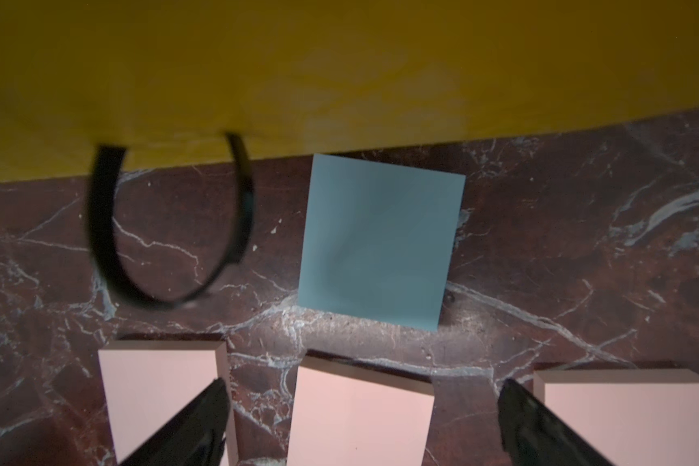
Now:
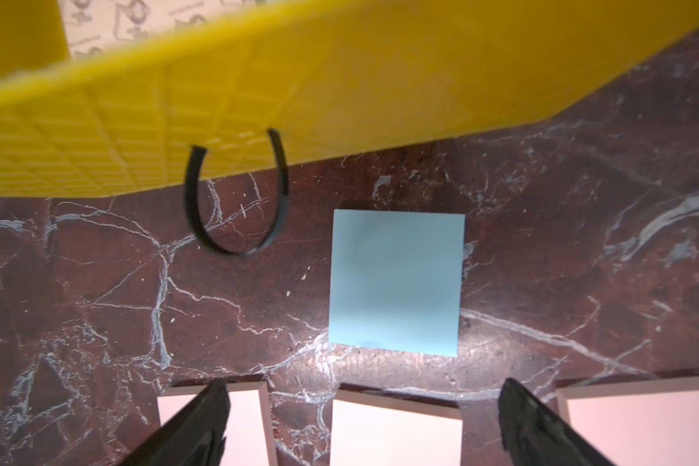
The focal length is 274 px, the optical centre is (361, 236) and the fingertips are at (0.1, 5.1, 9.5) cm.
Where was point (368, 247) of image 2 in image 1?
[351, 203]
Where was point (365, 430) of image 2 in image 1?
[331, 401]
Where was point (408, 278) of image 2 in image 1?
[393, 243]
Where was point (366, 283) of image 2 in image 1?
[344, 244]
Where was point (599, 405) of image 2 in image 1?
[576, 391]
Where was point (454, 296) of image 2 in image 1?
[441, 268]
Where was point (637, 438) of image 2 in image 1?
[606, 424]
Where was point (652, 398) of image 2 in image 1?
[629, 388]
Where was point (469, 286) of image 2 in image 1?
[459, 258]
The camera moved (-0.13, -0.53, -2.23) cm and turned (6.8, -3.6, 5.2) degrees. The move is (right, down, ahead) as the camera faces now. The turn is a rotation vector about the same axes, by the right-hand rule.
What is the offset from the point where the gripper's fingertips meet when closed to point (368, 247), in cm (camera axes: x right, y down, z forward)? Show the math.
Match in image 1: (351, 203)
Lens distortion: small, but non-square pixels can throw off triangulation
Estimated depth ≈ 16.7 cm
Right of the camera = (x - centre x) · depth / focal length = (368 - 361) · 16.7 / 274 = 0.4 cm
Down from the camera = (y - centre y) · depth / focal length = (247 - 236) · 16.7 / 274 = 0.7 cm
From the fingertips = (right, down, depth) - fingertips = (0.4, 0.7, 16.7) - (0.1, 5.1, 9.5) = (0.3, -4.4, 7.2) cm
Would closing now pinch that exact spot? no
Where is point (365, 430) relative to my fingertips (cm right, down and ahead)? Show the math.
Match in image 1: (331, 401)
Lens distortion: small
With the camera's turn undone = (331, 401) rotated by (-6.8, 3.6, -5.2) degrees = (364, 450)
Disparity in y = 450 - 430 = 20 px
Pixels from centre = 450 - 236 = 214 px
Depth = (focal length · move down - pixels from centre · move ahead) / disparity = (274 · (-0.53) - 214 · (-2.23)) / 20 = (-145.22 - (-477.22)) / 20 = 332 / 20 = 16.6 cm
Right of the camera ≈ 0.2 cm
Down from the camera ≈ 11.0 cm
From the fingertips = (right, down, depth) - fingertips = (0.2, 11.0, 16.6) - (0.1, 5.1, 9.5) = (0.1, 5.9, 7.1) cm
Would closing now pinch that exact spot? no
